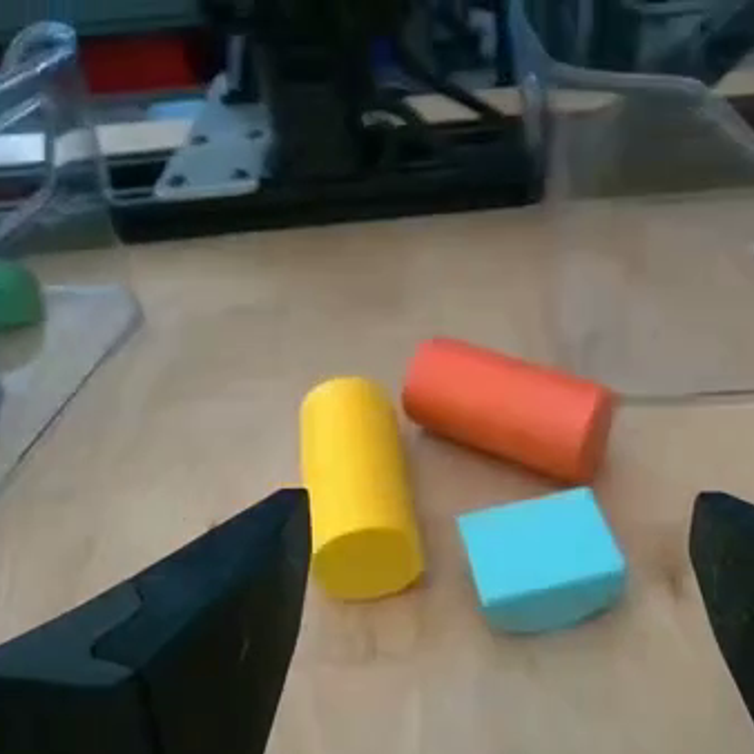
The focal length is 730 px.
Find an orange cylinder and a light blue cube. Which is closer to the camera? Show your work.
Orange cylinder: at (505, 404), depth ≈ 21.0 cm
Light blue cube: at (538, 543), depth ≈ 17.9 cm
Depths: 17.9 < 21.0
Closer: light blue cube
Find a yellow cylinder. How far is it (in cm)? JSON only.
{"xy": [366, 565], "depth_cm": 18.1}
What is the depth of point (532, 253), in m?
0.325
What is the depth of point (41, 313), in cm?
31.0
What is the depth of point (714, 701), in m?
0.164
